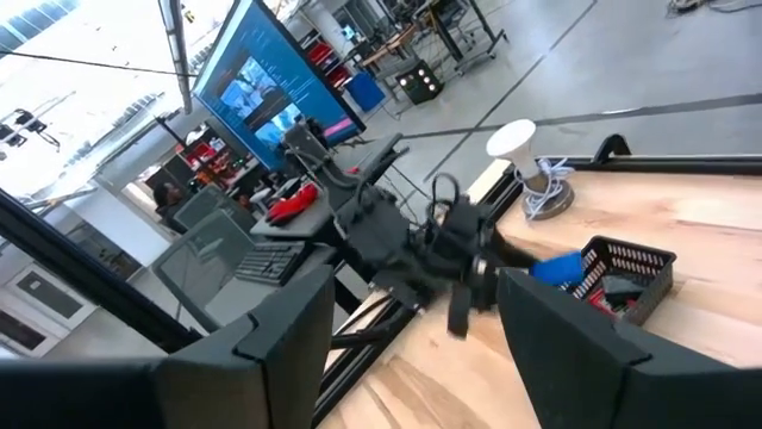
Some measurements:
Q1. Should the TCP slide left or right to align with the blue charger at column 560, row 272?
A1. Right

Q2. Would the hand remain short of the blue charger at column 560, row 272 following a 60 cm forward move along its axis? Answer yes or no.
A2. No

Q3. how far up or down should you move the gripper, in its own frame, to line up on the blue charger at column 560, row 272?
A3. 15.0 cm down

